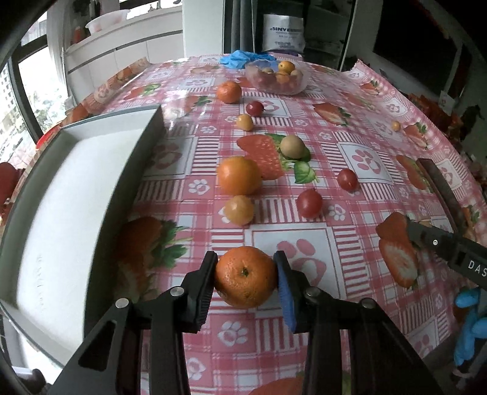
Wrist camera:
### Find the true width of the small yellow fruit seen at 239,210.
23 mm

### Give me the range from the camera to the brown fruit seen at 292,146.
184 mm

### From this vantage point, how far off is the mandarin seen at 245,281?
95 mm

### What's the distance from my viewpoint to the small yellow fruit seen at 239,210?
141 mm

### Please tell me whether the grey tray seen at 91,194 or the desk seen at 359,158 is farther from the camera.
the desk

